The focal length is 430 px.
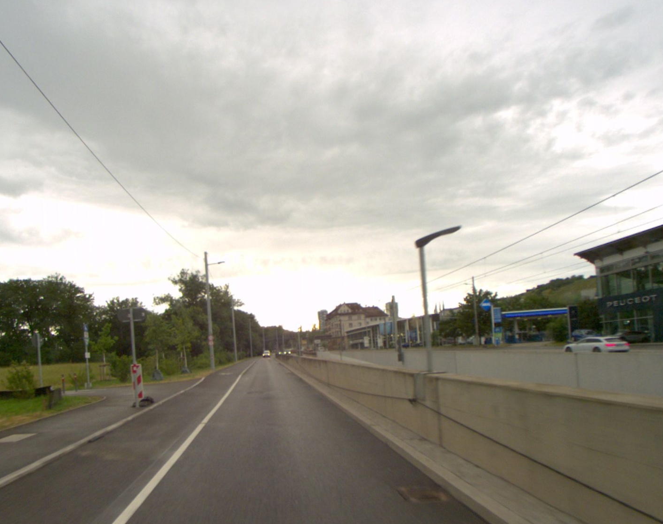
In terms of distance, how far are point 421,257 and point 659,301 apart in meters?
57.6

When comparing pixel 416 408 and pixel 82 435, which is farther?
pixel 82 435

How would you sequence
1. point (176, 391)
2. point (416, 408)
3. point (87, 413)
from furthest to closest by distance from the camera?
point (176, 391)
point (87, 413)
point (416, 408)

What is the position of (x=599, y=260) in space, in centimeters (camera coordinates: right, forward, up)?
(3304, 6174, -64)

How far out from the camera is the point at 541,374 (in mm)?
19309

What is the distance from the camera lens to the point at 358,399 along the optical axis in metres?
10.8

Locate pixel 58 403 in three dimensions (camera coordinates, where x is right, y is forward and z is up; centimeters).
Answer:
(-882, 1202, -441)

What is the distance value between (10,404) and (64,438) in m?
9.01

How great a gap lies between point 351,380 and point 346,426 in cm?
274

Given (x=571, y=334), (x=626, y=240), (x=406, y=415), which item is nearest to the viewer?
(x=406, y=415)

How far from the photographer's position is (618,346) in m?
34.0

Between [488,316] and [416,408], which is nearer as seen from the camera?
[416,408]

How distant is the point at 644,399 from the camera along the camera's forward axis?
14.4 m

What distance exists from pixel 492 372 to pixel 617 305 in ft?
143

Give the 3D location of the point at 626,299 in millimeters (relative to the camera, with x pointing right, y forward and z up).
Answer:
(33986, 56943, -5233)

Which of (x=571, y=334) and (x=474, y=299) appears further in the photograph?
(x=474, y=299)

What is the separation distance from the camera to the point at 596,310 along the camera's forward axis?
6243 cm

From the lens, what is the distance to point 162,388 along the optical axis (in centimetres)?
1928

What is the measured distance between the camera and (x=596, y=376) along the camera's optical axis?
16317 mm

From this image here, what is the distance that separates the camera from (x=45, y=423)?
9.27m

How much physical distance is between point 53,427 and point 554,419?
33.2 feet

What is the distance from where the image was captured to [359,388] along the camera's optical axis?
10.4 m

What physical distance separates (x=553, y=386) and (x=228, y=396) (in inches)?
521
